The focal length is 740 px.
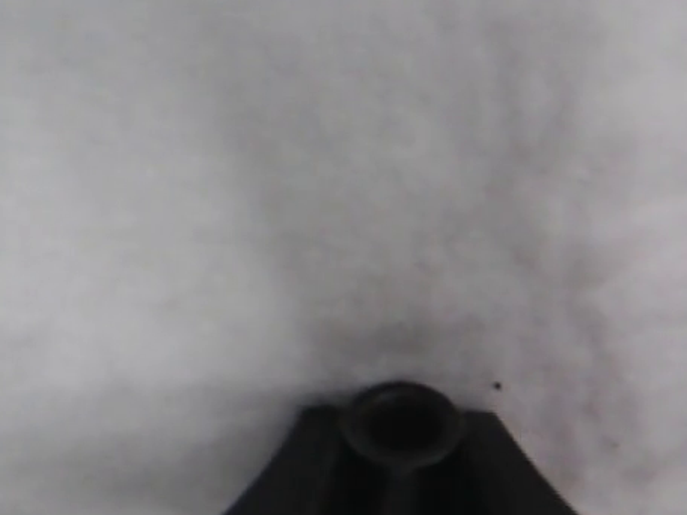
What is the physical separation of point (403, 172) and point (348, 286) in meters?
0.019

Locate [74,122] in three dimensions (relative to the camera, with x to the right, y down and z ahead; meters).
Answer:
(-0.032, -0.016, 0.091)

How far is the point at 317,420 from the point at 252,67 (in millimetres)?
51

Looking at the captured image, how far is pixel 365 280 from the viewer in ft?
0.348

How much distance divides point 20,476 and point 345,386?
0.051 m

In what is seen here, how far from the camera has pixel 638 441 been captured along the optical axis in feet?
0.419

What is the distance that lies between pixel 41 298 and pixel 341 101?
4.8cm

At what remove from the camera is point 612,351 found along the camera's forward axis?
0.384 feet

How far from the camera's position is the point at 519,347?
115 mm

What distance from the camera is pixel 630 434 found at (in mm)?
127

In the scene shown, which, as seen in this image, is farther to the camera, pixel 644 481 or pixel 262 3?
pixel 644 481

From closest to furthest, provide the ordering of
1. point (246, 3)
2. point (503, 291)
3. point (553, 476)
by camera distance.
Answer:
point (246, 3), point (503, 291), point (553, 476)

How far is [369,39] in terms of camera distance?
90 millimetres

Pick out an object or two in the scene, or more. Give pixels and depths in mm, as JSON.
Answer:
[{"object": "black sleeve", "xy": [401, 497], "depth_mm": 101}]

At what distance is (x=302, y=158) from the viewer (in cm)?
9.6

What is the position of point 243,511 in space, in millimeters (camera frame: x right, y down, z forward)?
(-11, 28, 84)

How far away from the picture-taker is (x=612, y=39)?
0.092 meters

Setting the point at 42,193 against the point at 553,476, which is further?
the point at 553,476
